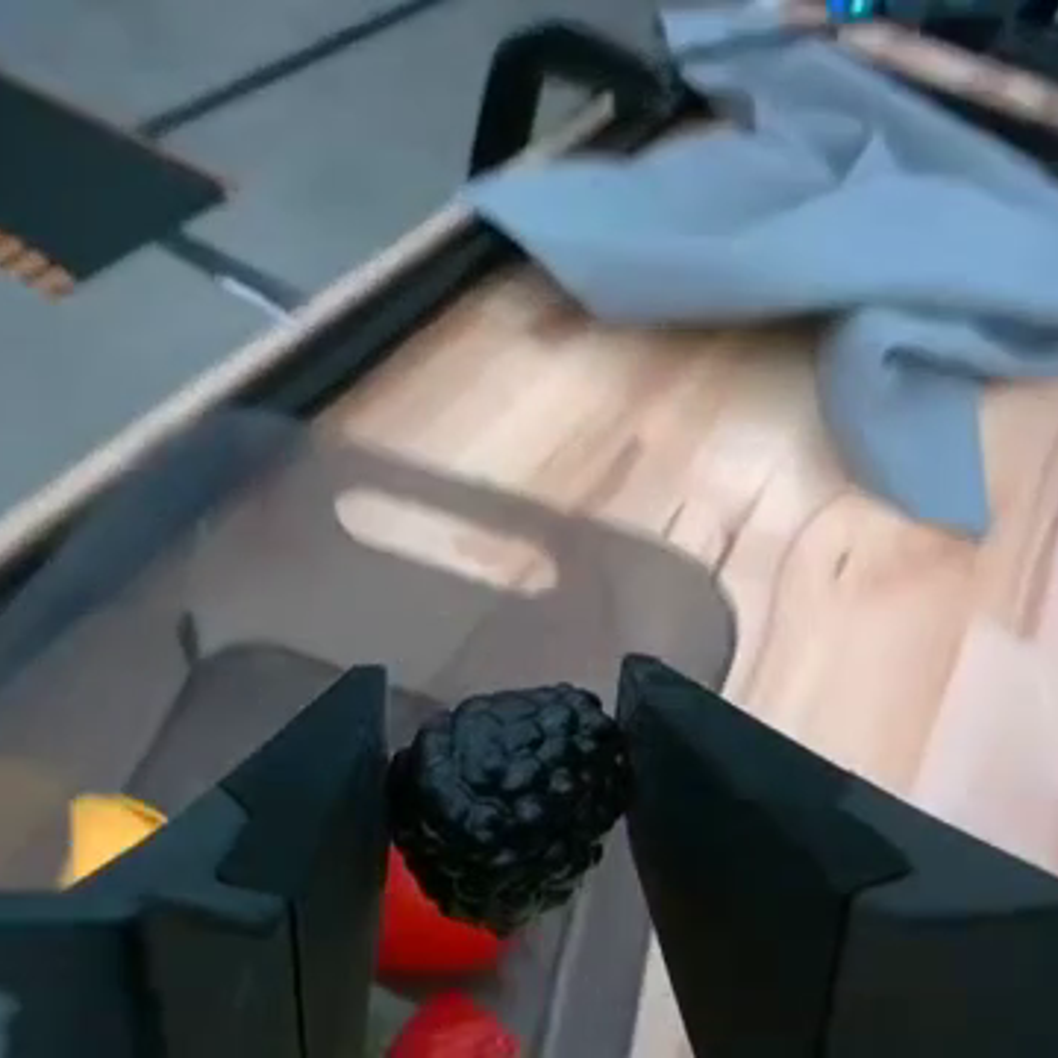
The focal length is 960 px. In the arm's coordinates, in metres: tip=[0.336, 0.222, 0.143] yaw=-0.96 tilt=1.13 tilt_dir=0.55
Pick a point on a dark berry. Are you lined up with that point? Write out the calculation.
Dark berry: at (509, 800)
Going straight down, the gripper lands at: (500, 704)
Offset right in the image ~ -0.001 m
Offset up in the image ~ -0.017 m
Image right, in the arm's axes = (cos(yaw), sin(yaw)) = (cos(-0.96), sin(-0.96)) = (0.574, -0.819)
Image up, in the arm's axes = (-sin(yaw), cos(yaw)) = (0.819, 0.574)
Move = offset right * image right + offset up * image up = -0.001 * (0.574, -0.819) + (-0.017) * (0.819, 0.574) = (-0.014, -0.009) m
Goal = tip + move = (0.336, 0.222) + (-0.014, -0.009) = (0.322, 0.213) m
Length of the move = sqrt((-0.014)**2 + (-0.009)**2) = 0.017 m
Lined up (within 0.02 m)? 0.017 < 0.02, so yes
